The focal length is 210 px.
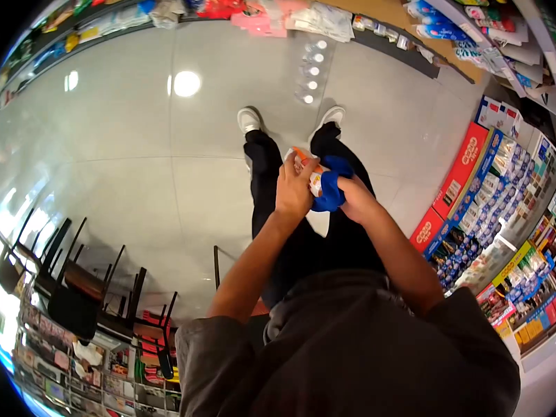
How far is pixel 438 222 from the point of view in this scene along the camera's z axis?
1450 millimetres

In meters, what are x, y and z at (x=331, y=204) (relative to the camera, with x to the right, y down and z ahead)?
(0.106, -0.008, 0.416)

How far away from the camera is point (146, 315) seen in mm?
1865

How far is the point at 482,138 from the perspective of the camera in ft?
3.32

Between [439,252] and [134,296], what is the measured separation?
2.69 metres

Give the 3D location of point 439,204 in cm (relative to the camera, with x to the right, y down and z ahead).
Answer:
(138.8, -4.9, 145.9)

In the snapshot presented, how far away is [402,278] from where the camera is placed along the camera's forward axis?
35.6cm

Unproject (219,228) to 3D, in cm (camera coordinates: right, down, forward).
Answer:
(-40.3, 13.6, 142.0)

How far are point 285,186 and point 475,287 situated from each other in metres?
2.44

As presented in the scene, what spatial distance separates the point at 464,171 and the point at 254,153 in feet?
5.28

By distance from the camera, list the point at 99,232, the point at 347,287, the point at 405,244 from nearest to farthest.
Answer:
the point at 405,244
the point at 347,287
the point at 99,232

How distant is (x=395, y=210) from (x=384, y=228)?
148.8 centimetres

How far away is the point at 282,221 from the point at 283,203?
0.133 ft

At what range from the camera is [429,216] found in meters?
1.59

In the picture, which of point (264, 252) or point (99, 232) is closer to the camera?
point (264, 252)

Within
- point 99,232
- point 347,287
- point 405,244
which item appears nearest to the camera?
point 405,244

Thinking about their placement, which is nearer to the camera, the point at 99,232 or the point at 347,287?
the point at 347,287

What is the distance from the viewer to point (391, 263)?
0.37 meters

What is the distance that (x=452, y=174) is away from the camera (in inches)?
53.67

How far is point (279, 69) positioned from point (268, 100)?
183 millimetres

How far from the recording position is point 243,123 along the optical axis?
38.43 inches

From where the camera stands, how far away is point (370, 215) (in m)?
0.39
